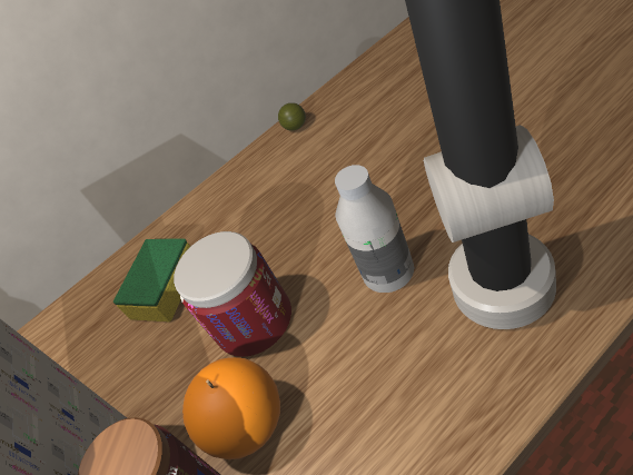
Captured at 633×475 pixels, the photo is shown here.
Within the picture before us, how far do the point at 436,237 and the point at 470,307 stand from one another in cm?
11.3

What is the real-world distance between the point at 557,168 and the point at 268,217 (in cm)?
33.0

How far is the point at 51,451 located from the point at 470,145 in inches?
14.16

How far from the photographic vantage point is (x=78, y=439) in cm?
46.8

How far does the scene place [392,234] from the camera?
0.538m

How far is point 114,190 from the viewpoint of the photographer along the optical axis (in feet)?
3.624

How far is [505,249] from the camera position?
47.0 cm

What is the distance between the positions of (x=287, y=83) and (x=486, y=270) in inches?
33.56

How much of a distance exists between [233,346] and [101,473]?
0.193 metres

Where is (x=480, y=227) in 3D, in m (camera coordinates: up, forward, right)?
(0.008, 0.436, 0.121)

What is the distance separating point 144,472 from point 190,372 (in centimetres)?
21.7

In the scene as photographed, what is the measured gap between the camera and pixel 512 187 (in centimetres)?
41.8

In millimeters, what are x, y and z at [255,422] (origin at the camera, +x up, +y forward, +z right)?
(-149, 487, -49)

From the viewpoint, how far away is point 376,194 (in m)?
0.520

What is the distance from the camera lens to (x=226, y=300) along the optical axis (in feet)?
1.734

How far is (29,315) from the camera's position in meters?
1.114

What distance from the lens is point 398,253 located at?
559 millimetres

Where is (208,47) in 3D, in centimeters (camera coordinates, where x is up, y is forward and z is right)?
(35.7, 109.1, -20.2)
